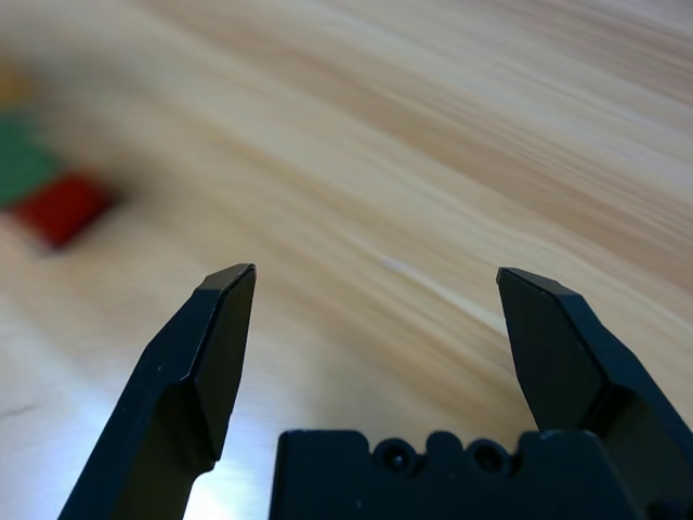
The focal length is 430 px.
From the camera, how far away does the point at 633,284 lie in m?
0.22

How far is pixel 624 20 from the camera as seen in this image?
35.1cm

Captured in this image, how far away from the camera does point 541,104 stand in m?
0.30

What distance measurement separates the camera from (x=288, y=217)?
0.25 metres

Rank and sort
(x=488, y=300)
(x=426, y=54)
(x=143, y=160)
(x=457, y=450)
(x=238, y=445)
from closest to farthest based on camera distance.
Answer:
(x=457, y=450) < (x=238, y=445) < (x=488, y=300) < (x=143, y=160) < (x=426, y=54)

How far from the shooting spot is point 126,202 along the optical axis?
0.25 meters

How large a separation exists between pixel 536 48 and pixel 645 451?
343mm

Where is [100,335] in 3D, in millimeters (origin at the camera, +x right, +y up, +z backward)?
(-119, -37, -209)

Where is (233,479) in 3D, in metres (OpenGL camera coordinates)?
(-0.045, -0.092, -0.177)

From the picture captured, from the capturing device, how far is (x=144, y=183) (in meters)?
0.26

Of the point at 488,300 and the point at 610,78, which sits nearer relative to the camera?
the point at 488,300

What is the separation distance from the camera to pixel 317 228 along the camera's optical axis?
9.64 inches

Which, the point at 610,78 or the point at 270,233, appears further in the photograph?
the point at 610,78

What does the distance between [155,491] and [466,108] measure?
0.961 feet

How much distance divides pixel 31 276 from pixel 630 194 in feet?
1.13

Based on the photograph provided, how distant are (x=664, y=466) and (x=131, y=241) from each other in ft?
0.80

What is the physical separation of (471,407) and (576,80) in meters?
0.26

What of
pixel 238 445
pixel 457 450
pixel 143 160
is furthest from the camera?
pixel 143 160

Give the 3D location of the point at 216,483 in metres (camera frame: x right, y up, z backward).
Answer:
(-0.052, -0.093, -0.176)

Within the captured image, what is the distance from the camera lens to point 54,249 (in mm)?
234

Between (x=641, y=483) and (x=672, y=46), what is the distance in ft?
1.27

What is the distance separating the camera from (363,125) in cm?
29.0

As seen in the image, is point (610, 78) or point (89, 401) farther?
point (610, 78)
